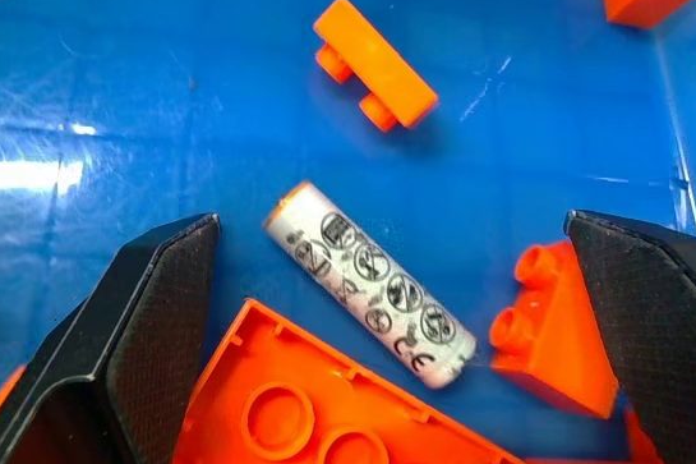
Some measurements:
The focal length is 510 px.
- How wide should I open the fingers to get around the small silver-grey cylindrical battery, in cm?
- 1.4cm
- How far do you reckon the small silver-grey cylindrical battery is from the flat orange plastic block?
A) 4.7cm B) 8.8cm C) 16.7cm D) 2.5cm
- D) 2.5cm
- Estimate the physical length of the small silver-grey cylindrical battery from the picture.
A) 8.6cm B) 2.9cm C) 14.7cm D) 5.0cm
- D) 5.0cm
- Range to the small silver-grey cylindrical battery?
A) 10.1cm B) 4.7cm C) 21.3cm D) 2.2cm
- A) 10.1cm
